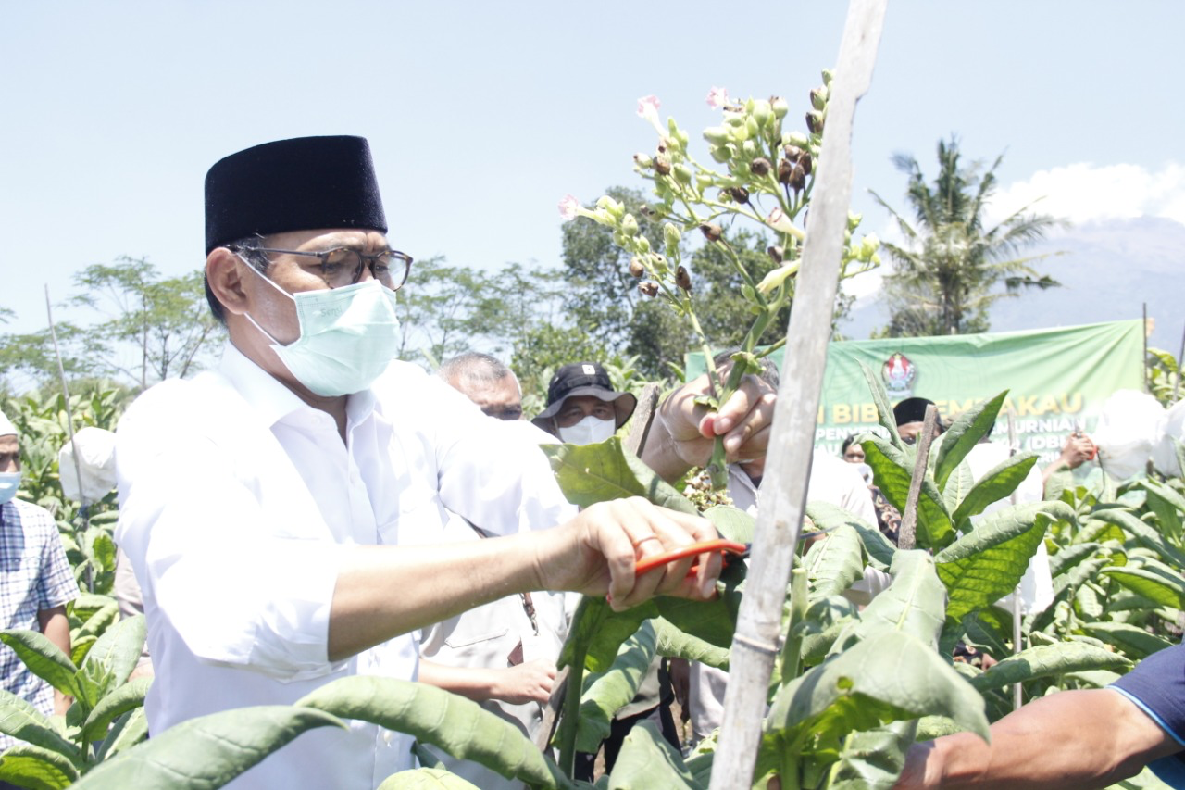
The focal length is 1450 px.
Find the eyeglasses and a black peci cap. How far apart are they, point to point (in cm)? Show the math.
Eyeglasses: at (352, 263), depth ≈ 182.0 cm
Black peci cap: at (292, 189), depth ≈ 180.5 cm
Offset across the image ≈ 11.7 cm
Depth offset = 182.0 − 180.5 = 1.5 cm
Distance = √(offset across the image² + depth offset²) = √(11.7² + 1.5²) = 11.8 cm
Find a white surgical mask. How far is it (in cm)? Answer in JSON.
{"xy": [339, 337], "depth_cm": 179.5}
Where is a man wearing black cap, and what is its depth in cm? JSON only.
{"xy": [343, 474], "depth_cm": 178.0}
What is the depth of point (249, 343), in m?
1.821
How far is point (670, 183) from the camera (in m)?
1.508
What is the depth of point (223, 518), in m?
1.433
